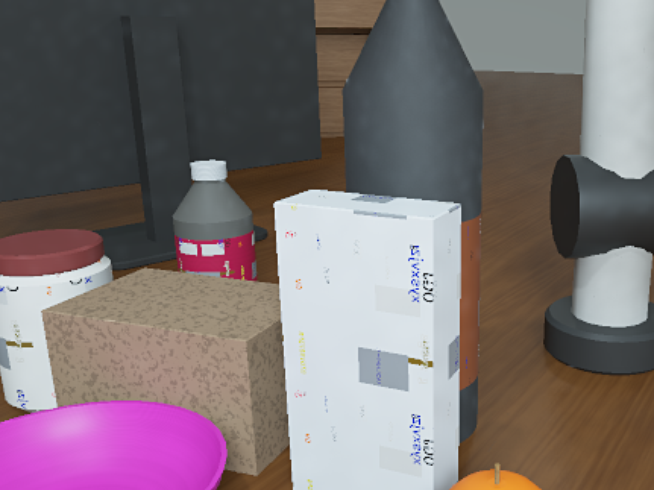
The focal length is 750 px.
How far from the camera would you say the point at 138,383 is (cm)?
It's 50.5 centimetres away.
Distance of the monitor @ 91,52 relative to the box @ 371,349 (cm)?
Around 66.2 centimetres.
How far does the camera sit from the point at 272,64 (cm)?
Roughly 107.3 centimetres from the viewpoint.
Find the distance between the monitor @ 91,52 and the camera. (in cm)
About 93.2 centimetres from the camera.
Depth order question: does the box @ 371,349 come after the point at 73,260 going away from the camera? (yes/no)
No.
